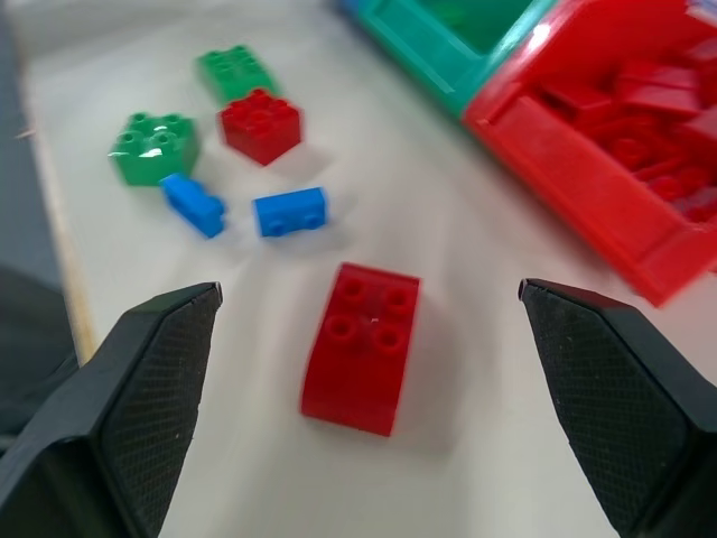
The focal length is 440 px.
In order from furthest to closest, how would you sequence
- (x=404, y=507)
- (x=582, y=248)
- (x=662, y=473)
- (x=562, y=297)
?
(x=582, y=248)
(x=404, y=507)
(x=562, y=297)
(x=662, y=473)

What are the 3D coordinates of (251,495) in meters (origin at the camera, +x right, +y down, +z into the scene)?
(-0.030, 0.068, 0.131)

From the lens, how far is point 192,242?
0.197 metres

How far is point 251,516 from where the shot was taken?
127mm

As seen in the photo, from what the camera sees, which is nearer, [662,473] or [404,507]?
[662,473]

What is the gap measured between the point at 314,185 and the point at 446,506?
0.153 m

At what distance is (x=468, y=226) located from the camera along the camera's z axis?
0.205 meters

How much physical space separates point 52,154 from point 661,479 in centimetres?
27.8

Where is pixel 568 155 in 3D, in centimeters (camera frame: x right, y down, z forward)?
(8.8, -4.6, 17.9)

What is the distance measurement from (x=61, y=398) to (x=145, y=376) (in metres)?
0.011

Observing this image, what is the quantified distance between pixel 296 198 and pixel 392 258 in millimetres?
49

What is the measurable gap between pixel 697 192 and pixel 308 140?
0.186 m

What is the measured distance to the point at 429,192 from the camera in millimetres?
220

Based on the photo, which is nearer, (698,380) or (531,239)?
(698,380)

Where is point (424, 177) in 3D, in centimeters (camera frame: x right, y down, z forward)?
(3.7, -4.6, 22.7)

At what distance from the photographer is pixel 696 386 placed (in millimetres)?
62

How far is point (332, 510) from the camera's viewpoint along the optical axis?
0.129 m

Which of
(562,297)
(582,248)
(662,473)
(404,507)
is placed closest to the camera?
(662,473)

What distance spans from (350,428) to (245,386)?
0.039 metres

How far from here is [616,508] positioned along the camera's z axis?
6.9cm

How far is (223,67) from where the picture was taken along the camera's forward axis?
25.4cm

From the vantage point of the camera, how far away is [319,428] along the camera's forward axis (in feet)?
0.475
